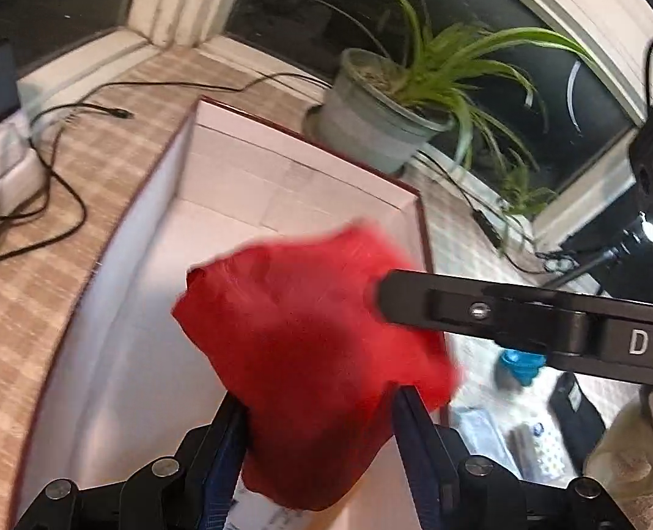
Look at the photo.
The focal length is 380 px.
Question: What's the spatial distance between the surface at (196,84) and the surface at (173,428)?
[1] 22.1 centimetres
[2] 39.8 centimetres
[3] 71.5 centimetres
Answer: 2

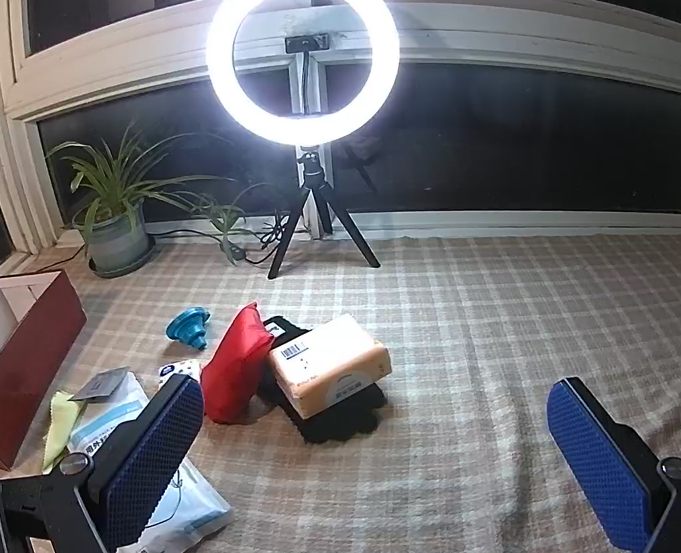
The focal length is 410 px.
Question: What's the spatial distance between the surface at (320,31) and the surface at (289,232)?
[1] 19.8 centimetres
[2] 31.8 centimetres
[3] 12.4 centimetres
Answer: 2

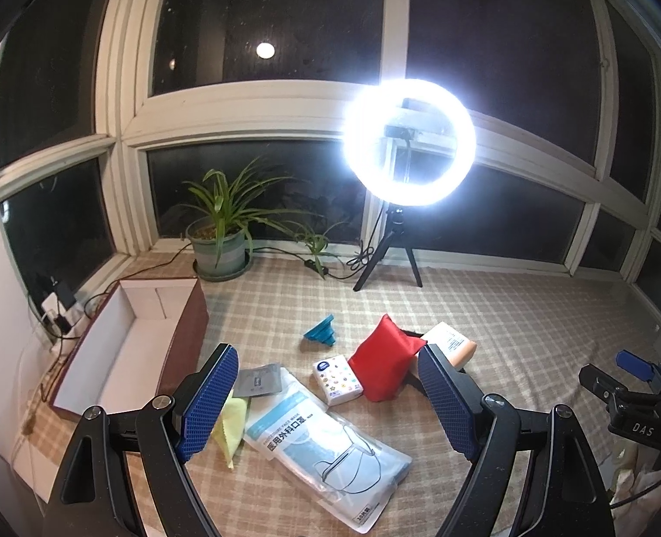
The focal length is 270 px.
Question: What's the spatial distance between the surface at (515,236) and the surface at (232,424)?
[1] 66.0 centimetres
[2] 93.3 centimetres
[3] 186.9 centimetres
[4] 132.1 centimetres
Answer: 2

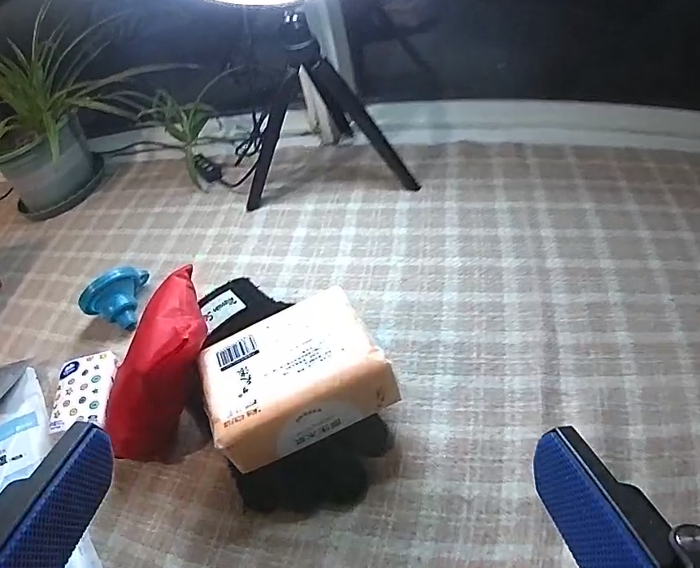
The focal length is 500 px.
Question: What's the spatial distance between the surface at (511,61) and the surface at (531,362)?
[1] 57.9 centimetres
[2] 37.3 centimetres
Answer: 2

